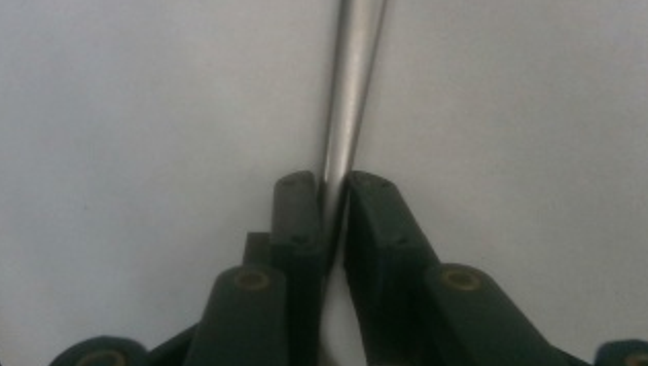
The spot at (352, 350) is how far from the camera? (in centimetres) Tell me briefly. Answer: About 11.2 cm.
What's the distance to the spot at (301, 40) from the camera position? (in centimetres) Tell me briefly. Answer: The camera is 11.2 cm from the spot at (301, 40).
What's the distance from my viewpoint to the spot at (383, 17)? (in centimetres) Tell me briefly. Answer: Approximately 10.8 cm.
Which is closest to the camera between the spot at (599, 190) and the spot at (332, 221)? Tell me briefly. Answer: Going with the spot at (332, 221).
